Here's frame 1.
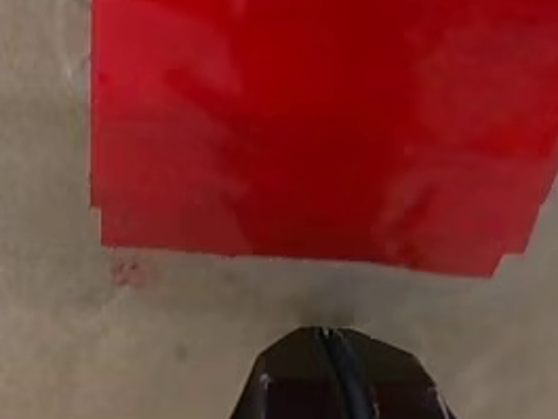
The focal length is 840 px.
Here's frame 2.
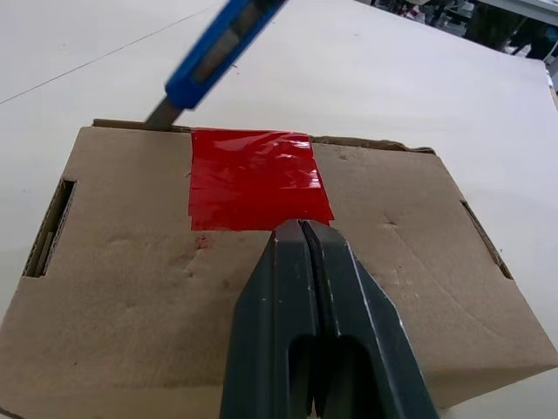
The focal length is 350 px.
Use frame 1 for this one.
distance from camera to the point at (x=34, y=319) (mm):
91
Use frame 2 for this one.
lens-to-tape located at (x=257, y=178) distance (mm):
118
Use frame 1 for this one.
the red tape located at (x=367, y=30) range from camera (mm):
68
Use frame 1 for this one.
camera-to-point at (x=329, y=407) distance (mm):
67
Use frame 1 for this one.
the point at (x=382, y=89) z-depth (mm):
71
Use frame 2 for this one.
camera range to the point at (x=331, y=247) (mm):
82
